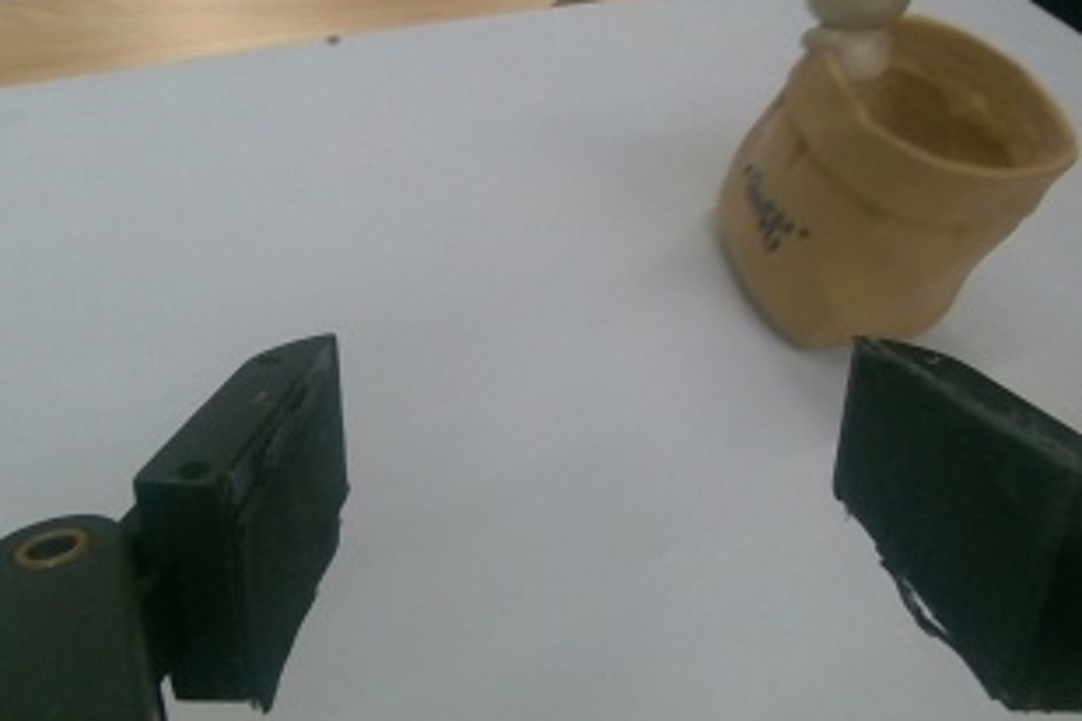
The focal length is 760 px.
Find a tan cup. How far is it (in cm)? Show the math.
Location: (894, 194)
Opposite edges: (786, 83), (982, 253)
Size in the image = √((982 − 786)² + (253 − 83)²) = 259 px
Physical size ≈ 7.2 cm
Distance from the camera = focal length × physical size ÷ size in the image = 760 × 7.2 ÷ 259 = 21.1 cm
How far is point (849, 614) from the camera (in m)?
0.194
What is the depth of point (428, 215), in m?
0.264
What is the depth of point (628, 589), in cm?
19.0
